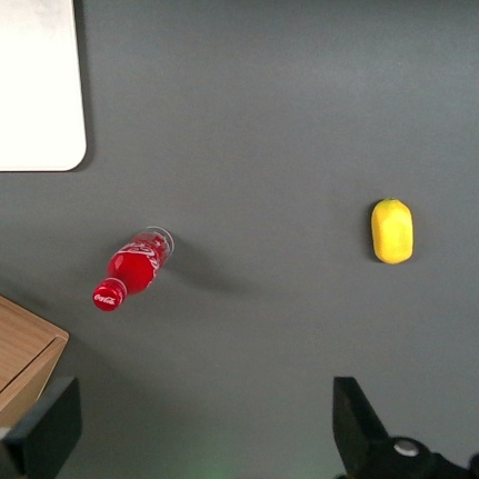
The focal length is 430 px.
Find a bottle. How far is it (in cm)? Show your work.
Location: (132, 268)
Endpoints: (116, 253), (148, 285)
Apparent size = √((148 - 116)² + (285 - 253)²) = 45 px
Physical size ≈ 5.1 cm
Depth = focal length · physical size / apparent size = 430 · 5.1 / 45 = 48.7 cm
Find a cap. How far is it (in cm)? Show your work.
Location: (110, 292)
Endpoints: (99, 307), (120, 280)
Apparent size = √((120 - 99)² + (307 - 280)²) = 34 px
Physical size ≈ 3.3 cm
Depth = focal length · physical size / apparent size = 430 · 3.3 / 34 = 41.7 cm
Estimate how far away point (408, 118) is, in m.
0.518
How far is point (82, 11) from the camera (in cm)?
51.1
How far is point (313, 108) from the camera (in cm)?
52.3
